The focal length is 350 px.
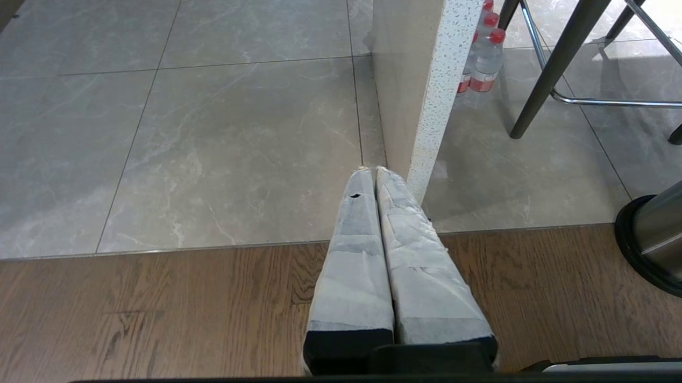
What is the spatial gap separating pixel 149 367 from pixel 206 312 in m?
0.135

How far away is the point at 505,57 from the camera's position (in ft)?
3.557

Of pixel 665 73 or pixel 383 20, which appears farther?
pixel 665 73

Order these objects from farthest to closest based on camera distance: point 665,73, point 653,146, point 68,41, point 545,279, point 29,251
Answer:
1. point 68,41
2. point 665,73
3. point 653,146
4. point 29,251
5. point 545,279

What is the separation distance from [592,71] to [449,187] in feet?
2.065

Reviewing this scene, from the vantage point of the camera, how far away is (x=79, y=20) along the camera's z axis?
4.144 ft

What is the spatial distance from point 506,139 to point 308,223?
0.556 metres

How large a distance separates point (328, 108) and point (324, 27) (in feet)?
1.235

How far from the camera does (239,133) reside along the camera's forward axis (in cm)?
95.3

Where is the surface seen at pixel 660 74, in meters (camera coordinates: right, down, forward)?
(0.931, -0.343, 1.020)

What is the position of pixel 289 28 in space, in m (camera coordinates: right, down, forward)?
(-0.177, -0.554, 1.196)

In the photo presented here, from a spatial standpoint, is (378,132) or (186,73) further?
(186,73)

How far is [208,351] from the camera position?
0.663m

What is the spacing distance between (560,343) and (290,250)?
1.849ft

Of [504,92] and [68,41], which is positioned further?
[68,41]

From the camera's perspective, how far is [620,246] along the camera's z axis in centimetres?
74.6

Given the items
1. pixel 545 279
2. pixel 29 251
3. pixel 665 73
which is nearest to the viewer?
pixel 545 279

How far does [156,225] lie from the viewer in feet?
2.655

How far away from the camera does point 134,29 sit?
4.007 feet

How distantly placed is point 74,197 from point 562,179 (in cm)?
119.4

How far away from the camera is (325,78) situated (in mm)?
1057

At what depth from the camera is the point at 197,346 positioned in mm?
667

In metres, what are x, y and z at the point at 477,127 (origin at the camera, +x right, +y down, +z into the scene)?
(0.363, -0.172, 0.938)
